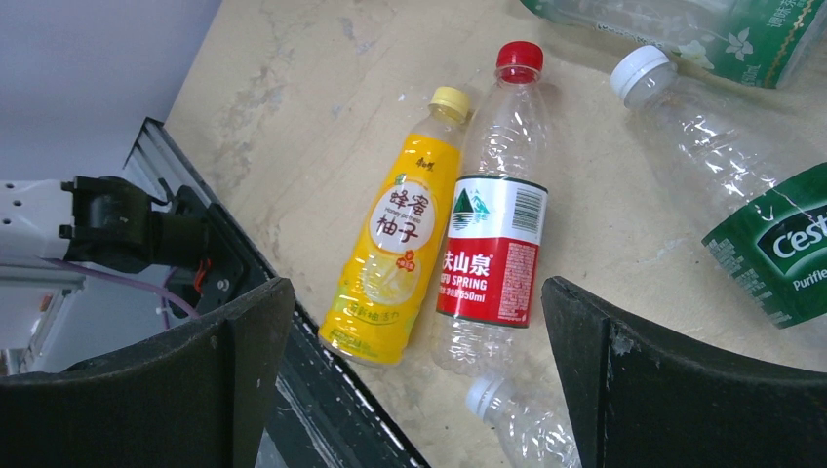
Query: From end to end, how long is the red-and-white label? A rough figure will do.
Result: 9cm
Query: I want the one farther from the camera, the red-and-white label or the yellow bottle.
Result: the yellow bottle
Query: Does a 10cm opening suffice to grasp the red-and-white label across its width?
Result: yep
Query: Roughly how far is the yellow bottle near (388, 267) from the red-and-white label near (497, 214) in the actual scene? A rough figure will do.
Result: 9cm
